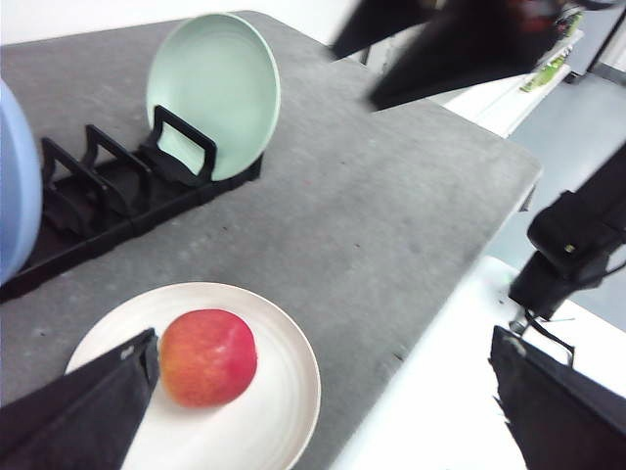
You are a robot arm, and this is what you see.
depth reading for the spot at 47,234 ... 45.5cm.
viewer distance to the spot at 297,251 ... 54.0cm.
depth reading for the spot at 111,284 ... 44.5cm.
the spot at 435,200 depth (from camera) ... 69.2cm.
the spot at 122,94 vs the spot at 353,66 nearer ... The spot at 122,94.
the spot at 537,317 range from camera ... 54.2cm.
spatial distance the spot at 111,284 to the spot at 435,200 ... 46.8cm.
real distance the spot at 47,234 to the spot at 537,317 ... 55.6cm.
